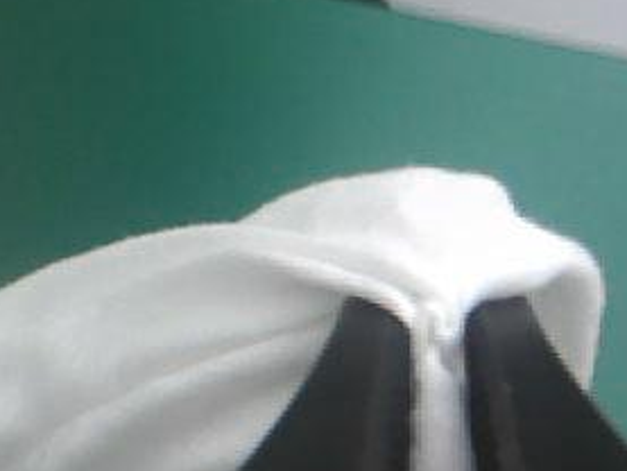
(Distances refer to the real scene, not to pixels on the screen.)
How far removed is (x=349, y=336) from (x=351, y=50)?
653mm

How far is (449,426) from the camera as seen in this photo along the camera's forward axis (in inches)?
4.23

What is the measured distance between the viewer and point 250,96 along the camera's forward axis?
2.374ft

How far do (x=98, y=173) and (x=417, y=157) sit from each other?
19.4 cm

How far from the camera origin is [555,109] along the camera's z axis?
722 mm

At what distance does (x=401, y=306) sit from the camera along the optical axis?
113mm

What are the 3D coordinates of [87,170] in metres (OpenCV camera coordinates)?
(-0.136, -0.040, 0.691)

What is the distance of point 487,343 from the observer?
105 millimetres

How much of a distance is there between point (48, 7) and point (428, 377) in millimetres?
702

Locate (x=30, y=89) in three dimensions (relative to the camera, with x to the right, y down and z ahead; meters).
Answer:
(-0.179, -0.094, 0.725)

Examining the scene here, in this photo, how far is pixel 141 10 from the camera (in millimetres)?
763

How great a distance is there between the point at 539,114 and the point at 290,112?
163 millimetres

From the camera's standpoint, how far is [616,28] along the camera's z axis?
1613 millimetres

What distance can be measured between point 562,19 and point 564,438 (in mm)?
1609

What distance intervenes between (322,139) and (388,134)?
0.042 meters

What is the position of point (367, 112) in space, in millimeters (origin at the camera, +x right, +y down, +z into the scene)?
(35, -79, 718)

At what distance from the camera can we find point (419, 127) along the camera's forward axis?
0.710 metres

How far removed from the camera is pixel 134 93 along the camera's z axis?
2.375ft
